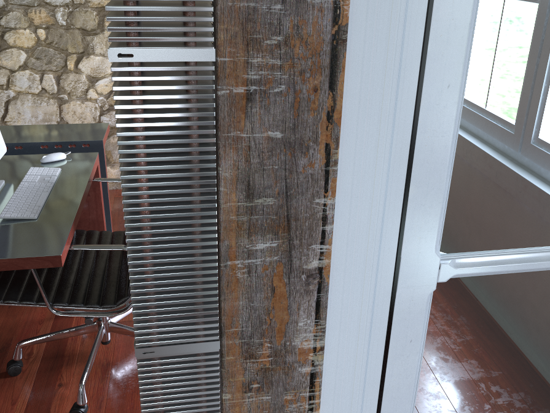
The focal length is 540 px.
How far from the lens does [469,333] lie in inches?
34.7

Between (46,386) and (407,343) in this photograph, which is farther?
(46,386)

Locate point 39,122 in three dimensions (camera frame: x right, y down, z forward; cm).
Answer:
(-153, -54, 351)

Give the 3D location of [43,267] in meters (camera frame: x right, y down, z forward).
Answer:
(-0.69, 0.18, 1.64)

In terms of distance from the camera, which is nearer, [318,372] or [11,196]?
[318,372]

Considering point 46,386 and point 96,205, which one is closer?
point 46,386

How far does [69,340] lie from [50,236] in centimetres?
85

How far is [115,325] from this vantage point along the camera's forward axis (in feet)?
7.36

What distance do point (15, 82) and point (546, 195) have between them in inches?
132

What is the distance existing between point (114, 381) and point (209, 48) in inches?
75.0

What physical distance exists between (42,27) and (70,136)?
1118mm

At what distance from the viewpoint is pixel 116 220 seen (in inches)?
133

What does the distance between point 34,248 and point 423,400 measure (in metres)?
1.23

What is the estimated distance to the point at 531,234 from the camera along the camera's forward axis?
0.81 m

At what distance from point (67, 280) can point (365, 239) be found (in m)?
1.54

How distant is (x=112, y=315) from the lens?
192cm

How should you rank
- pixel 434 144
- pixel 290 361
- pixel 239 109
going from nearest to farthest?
1. pixel 239 109
2. pixel 434 144
3. pixel 290 361

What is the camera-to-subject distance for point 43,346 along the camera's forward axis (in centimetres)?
236

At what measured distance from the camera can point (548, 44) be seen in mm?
685

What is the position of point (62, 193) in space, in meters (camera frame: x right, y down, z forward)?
(-0.78, -0.05, 2.01)

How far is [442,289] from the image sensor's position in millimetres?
832

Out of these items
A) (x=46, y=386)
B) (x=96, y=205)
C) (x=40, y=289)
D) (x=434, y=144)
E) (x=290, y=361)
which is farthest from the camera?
(x=96, y=205)

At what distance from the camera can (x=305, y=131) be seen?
66cm
